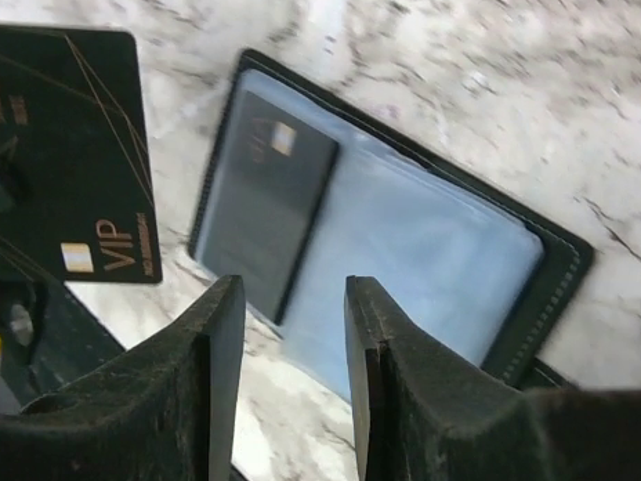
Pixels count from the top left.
How far back from the lens is the surface at (227, 133) (millimetres)? Leave out the unit.
Answer:
252
Checking: how far is the surface at (32, 126) from my camera right now (millimetres)? Leave out the unit.
Answer:
158
camera distance: the surface at (303, 397) less than the surface at (477, 47)?
Answer:
nope
Could you estimate how far the surface at (395, 249) is from the camera (millimetres)? Leave out the unit.
Answer:
209
